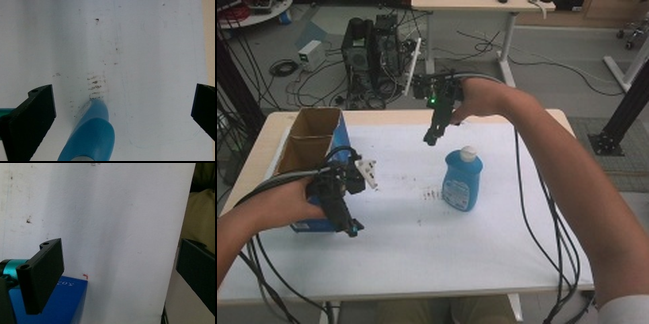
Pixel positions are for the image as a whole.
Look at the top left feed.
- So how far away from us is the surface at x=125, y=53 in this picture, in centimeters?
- I'd estimate 32.4cm.
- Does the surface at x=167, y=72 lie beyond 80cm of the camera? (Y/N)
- N
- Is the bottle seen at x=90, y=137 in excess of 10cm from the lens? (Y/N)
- Y
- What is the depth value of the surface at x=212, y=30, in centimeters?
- The surface at x=212, y=30 sits about 35.9cm away.
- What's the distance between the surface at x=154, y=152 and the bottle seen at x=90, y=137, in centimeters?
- About 24.5cm apart.
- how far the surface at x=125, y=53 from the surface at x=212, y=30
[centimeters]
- Looks like 23.2cm.
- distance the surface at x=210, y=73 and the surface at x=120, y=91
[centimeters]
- About 23.3cm, straight-line.
